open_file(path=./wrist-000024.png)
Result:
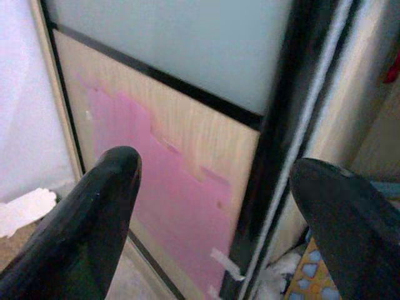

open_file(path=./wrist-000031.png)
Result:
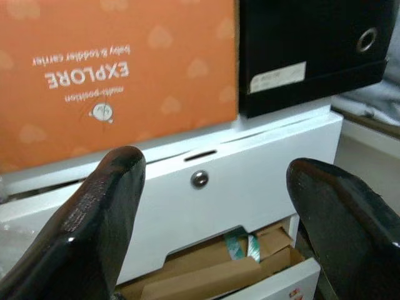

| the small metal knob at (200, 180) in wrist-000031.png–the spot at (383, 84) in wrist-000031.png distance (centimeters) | 31.6 |
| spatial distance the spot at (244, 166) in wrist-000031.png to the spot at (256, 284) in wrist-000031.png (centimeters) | 26.7 |
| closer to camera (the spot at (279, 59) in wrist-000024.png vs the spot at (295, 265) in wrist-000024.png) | spot at (279, 59) in wrist-000024.png |
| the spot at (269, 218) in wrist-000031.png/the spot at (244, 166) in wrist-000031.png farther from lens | spot at (269, 218) in wrist-000031.png |
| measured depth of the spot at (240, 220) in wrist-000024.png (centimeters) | 37.2 |
